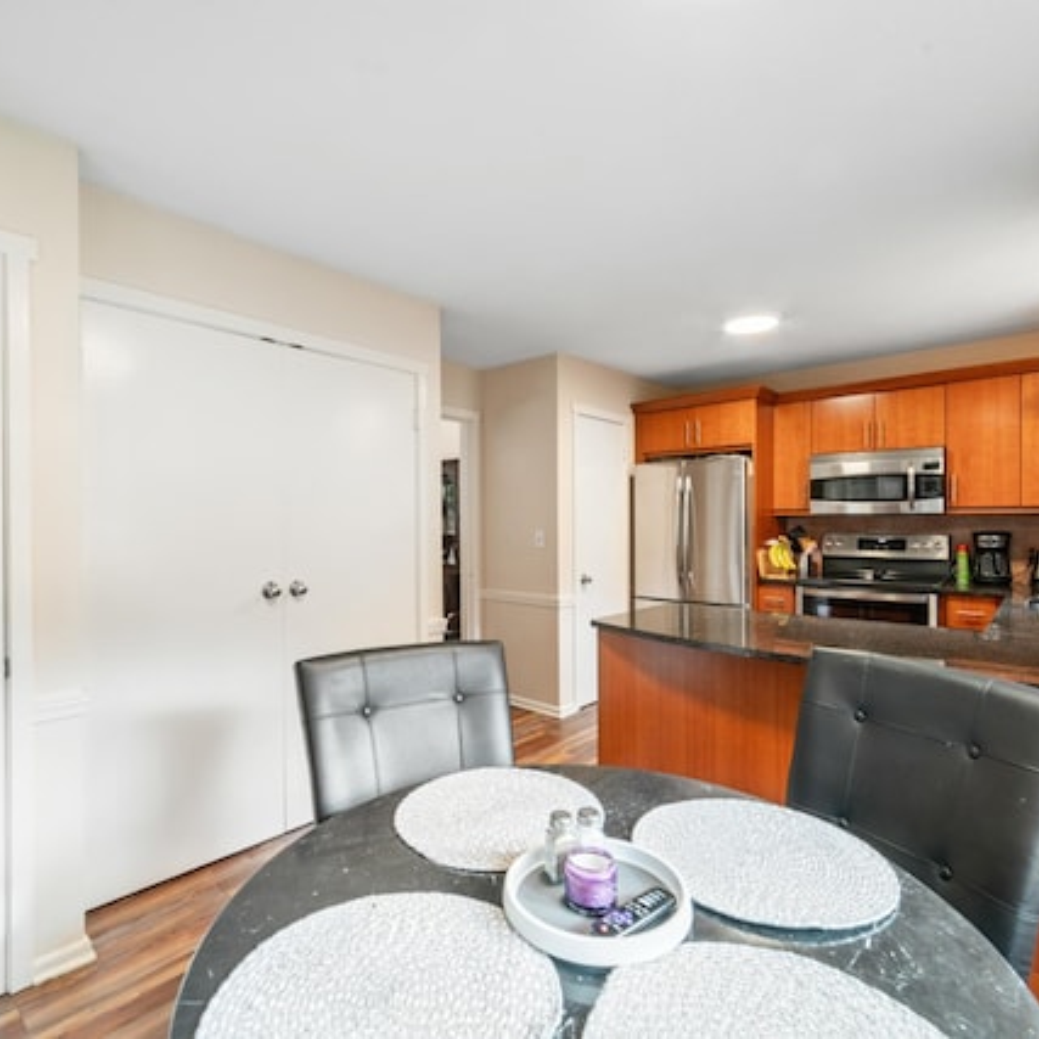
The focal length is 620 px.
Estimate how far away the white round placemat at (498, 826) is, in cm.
113.7
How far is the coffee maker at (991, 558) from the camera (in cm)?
374.2
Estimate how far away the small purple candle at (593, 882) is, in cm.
82.7
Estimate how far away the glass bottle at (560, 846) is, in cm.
91.3
